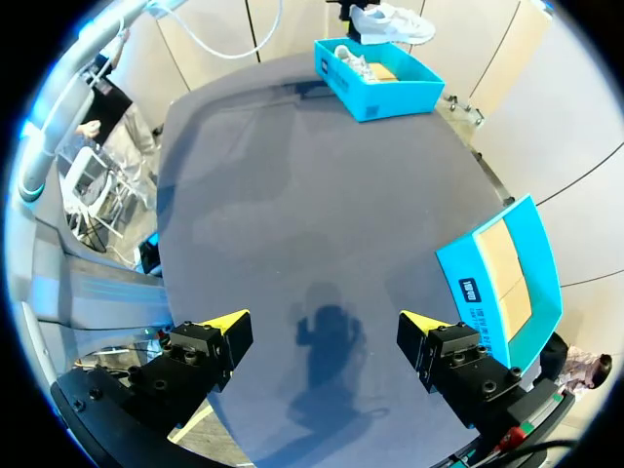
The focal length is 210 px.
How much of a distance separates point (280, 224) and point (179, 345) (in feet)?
1.268

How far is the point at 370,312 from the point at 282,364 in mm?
213

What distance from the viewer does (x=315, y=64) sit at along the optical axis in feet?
1.858

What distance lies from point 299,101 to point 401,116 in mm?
325

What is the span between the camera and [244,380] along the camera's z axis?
1.140 ft

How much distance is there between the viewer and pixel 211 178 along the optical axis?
1.544 ft

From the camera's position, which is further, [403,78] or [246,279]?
[403,78]

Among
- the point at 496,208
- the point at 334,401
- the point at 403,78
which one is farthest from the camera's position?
the point at 403,78

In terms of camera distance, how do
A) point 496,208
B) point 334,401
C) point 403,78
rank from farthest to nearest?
point 403,78 > point 496,208 > point 334,401

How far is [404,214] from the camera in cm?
44.8

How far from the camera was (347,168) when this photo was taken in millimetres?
477

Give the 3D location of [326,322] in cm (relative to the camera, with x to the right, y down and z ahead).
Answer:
(0.0, 16.5, 38.8)

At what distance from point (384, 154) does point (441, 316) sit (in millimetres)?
423

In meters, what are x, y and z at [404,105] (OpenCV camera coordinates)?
(0.235, -0.403, 0.490)

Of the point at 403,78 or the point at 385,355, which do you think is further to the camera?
the point at 403,78

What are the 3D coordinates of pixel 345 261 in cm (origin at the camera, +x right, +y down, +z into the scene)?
(4.1, 4.5, 41.9)

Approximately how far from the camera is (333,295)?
0.402 meters

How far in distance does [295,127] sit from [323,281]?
0.422 m

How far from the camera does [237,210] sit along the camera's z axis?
0.447 metres

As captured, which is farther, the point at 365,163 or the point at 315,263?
the point at 365,163

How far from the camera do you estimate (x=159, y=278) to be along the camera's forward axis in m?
0.707

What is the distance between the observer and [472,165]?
1.632ft

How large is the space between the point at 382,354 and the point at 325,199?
36.1 centimetres
